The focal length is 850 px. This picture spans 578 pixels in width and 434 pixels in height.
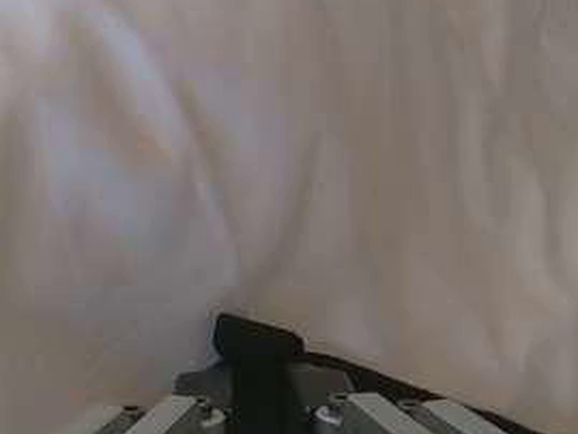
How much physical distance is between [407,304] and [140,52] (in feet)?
0.42

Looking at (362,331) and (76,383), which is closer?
(76,383)

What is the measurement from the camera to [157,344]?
0.20m

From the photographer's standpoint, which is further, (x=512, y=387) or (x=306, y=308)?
(x=512, y=387)

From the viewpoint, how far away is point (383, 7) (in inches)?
12.39

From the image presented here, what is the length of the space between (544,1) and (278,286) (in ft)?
1.09

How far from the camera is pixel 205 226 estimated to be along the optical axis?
0.700 feet

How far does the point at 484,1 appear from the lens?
0.42 meters

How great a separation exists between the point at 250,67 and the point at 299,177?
34 mm

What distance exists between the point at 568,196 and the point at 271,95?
0.21m

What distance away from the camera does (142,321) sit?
19.8 centimetres

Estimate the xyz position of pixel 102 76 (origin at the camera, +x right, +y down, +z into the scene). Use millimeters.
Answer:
(-44, -33, 194)

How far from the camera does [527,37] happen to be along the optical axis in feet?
1.50

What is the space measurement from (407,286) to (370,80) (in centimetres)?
7.1

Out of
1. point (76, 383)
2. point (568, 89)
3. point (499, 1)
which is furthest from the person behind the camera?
point (568, 89)

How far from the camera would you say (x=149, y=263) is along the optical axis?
0.654 feet

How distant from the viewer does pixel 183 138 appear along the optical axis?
20.9cm

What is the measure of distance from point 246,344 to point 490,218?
0.16 meters

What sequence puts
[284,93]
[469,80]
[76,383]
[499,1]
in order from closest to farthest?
[76,383]
[284,93]
[469,80]
[499,1]

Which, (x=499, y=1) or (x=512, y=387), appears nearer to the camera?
(x=512, y=387)

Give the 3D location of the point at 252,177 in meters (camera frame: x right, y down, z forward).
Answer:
(-0.010, -0.011, 0.227)

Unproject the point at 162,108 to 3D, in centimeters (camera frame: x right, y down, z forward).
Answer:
(-3.1, -2.7, 20.5)

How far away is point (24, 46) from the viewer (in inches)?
7.25
